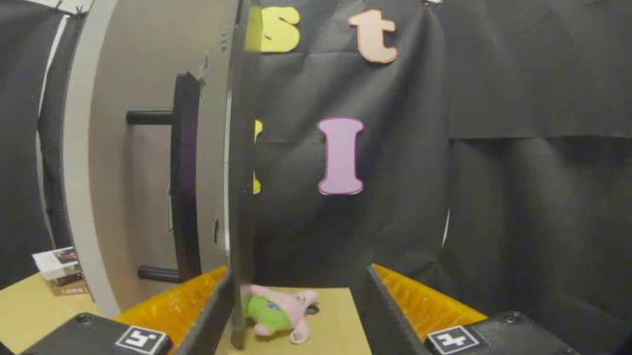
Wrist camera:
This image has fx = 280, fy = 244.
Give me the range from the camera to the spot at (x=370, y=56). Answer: Depth: 95.4 cm.
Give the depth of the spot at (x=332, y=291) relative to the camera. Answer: Somewhere near 89.8 cm.
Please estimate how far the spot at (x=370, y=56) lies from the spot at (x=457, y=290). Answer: Roughly 109.7 cm in a straight line.
